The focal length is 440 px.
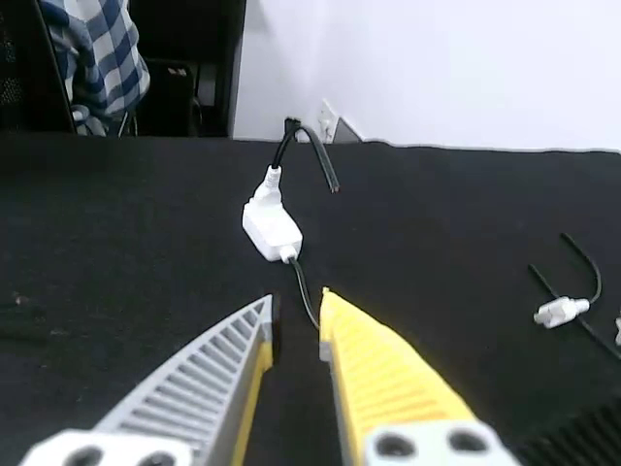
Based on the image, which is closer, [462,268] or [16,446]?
[16,446]

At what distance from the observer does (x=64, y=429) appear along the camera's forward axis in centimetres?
20.3

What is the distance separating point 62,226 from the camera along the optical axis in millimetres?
309

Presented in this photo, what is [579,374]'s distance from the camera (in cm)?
29.1

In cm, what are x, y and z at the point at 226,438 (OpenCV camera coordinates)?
(-1.4, 4.0, 8.4)

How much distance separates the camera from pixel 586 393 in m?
0.28

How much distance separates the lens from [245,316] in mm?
114

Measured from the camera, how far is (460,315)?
313 millimetres

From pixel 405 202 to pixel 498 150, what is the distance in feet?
0.73

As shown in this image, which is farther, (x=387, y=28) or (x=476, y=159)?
(x=387, y=28)

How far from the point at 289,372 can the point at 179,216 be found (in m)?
0.16

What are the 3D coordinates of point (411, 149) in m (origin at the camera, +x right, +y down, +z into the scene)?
(0.133, -0.094, 0.523)

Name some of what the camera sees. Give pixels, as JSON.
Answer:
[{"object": "thin black cord", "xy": [304, 291]}]

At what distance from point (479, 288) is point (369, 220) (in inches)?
4.10

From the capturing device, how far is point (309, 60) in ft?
5.31

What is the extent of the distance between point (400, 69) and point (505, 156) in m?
0.69

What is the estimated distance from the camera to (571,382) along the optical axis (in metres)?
0.28

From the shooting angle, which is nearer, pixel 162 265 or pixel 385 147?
pixel 162 265
